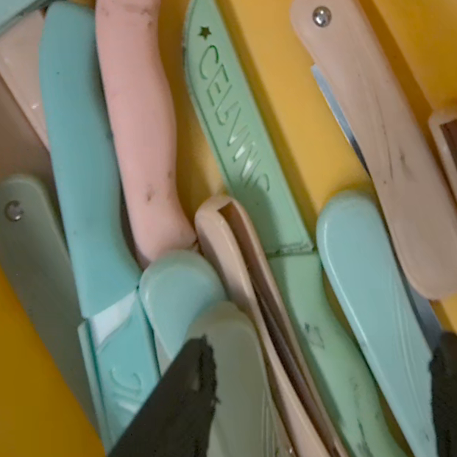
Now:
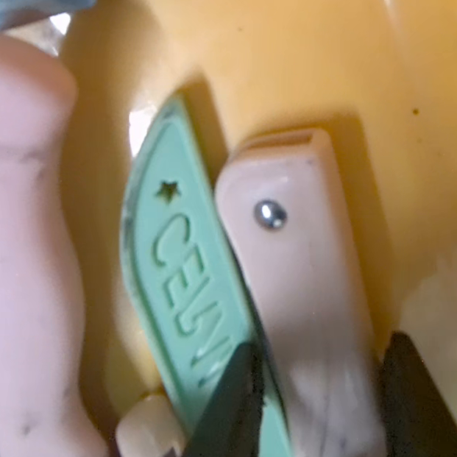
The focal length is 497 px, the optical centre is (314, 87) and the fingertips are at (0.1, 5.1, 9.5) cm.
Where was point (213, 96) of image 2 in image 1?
out of view
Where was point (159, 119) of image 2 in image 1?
out of view
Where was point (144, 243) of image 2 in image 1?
[194, 65]
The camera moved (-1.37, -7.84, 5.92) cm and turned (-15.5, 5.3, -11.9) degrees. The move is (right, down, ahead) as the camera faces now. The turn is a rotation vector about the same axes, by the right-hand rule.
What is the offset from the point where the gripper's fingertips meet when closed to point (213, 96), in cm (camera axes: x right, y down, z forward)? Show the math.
In image 1: out of view, so can't triangulate
Estimated depth ≈ 8.2 cm
Right of the camera = (x − centre x) × depth / focal length = (213 − 314) × 8.2 / 497 = -1.7 cm
Down from the camera = (y − centre y) × depth / focal length = (96 − 87) × 8.2 / 497 = 0.1 cm
Offset = (right, down, depth) − fingertips = (-1.7, 0.1, 8.2) − (0.1, 5.1, 9.5) = (-1.8, -5.0, -1.3) cm
Between the fingers? no
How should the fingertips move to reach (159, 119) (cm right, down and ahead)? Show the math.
In image 1: out of view, so can't triangulate
Estimated depth ≈ 8.1 cm
Right of the camera = (x − centre x) × depth / focal length = (159 − 314) × 8.1 / 497 = -2.5 cm
Down from the camera = (y − centre y) × depth / focal length = (119 − 87) × 8.1 / 497 = 0.5 cm
Offset = (right, down, depth) − fingertips = (-2.5, 0.5, 8.1) − (0.1, 5.1, 9.5) = (-2.6, -4.6, -1.4) cm
Between the fingers? no
